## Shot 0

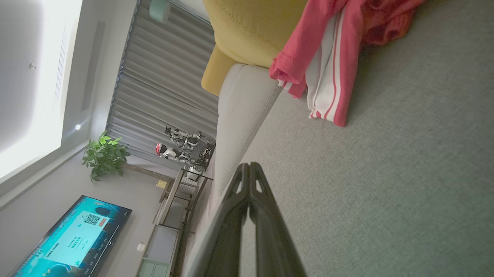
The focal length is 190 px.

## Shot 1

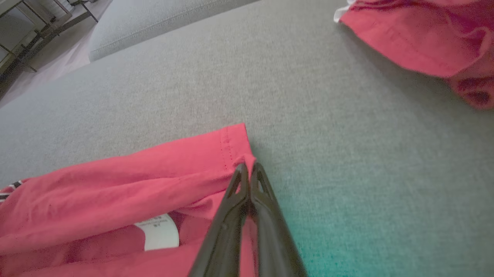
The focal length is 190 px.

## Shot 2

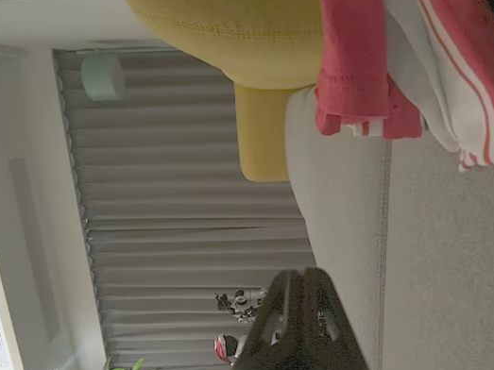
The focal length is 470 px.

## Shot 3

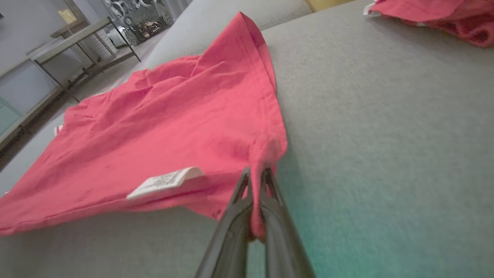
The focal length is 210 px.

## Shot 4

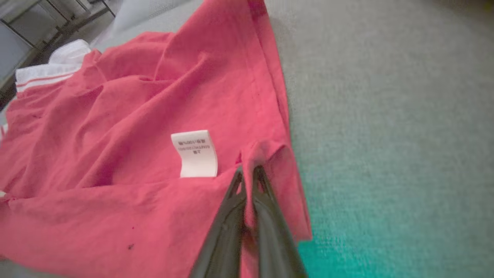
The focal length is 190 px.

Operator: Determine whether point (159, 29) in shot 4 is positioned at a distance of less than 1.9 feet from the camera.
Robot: Yep
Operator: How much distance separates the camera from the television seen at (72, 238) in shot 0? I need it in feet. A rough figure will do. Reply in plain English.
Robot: It's roughly 7 feet from the lens.
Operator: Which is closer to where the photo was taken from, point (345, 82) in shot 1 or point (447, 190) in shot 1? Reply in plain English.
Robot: Point (447, 190) in shot 1 is closer to the camera.
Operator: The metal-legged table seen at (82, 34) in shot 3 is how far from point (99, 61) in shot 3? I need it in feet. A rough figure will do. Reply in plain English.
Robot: Straight line: 4 feet.
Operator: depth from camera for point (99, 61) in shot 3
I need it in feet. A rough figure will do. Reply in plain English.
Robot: Roughly 9 feet.
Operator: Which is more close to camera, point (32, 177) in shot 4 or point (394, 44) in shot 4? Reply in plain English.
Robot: Point (394, 44) in shot 4, I think.
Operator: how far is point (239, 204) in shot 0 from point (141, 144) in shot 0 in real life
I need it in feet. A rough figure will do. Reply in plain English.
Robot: I get 15 feet.
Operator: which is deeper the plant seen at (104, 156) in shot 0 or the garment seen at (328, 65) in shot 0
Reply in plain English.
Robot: I think the plant.
